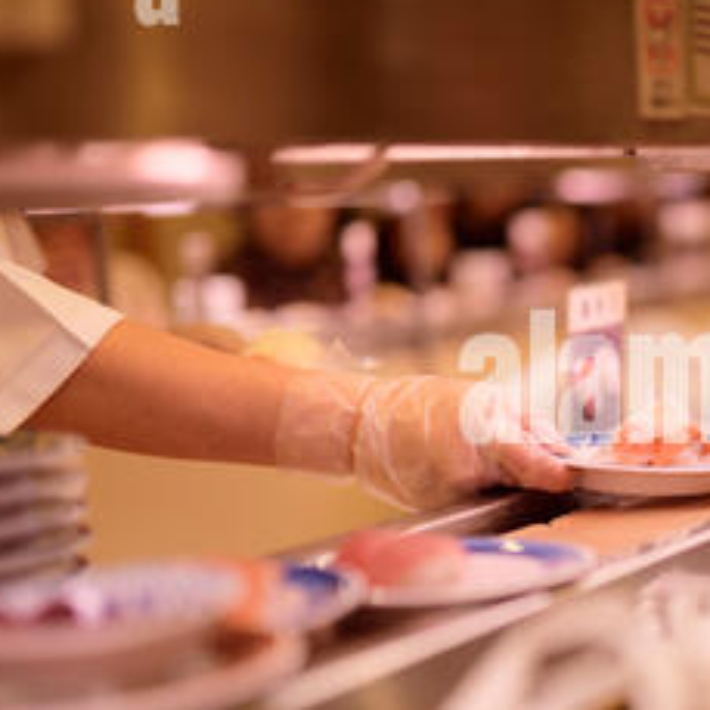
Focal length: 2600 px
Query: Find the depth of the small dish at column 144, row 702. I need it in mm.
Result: 1107
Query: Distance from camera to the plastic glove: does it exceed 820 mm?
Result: yes
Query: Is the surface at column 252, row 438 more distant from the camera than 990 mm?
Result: yes
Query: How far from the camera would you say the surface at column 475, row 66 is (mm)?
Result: 1243
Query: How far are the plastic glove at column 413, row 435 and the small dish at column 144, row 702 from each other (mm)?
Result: 568
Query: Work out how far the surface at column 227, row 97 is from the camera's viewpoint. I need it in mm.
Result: 1148
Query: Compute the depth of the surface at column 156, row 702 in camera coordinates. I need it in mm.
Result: 1108
